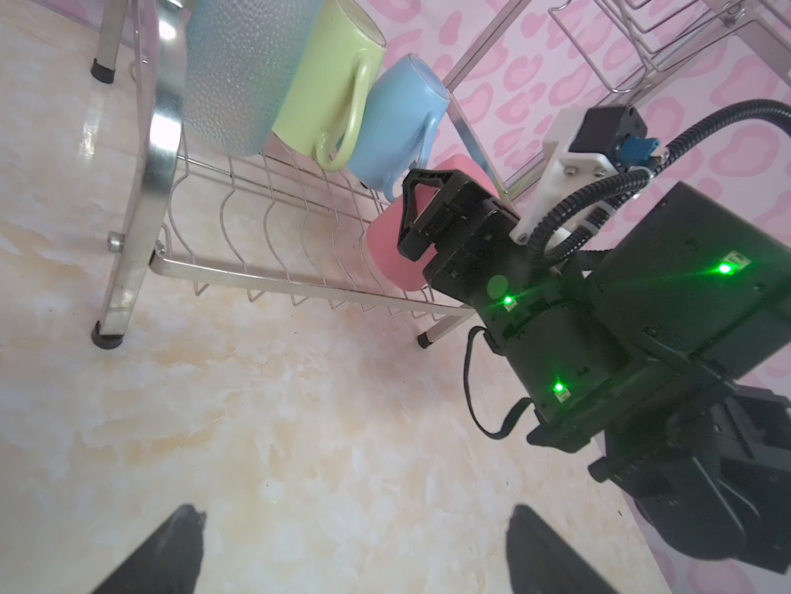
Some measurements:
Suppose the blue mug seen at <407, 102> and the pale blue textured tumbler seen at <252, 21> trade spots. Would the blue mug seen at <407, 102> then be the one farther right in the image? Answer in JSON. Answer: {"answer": "no"}
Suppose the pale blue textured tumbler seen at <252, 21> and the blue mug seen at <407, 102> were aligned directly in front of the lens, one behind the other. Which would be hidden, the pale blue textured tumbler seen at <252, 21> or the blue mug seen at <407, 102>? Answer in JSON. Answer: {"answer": "the blue mug"}
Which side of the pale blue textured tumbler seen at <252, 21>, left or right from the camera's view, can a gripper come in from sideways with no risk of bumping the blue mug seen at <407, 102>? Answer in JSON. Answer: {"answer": "left"}
